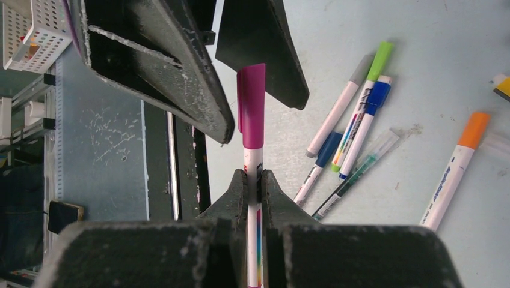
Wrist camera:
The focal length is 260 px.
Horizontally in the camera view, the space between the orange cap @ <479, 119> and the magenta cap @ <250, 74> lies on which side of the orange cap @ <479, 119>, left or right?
left

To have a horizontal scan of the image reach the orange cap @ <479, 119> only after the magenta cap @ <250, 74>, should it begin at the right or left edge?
left

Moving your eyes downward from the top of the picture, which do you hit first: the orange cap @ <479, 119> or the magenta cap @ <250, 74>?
the magenta cap

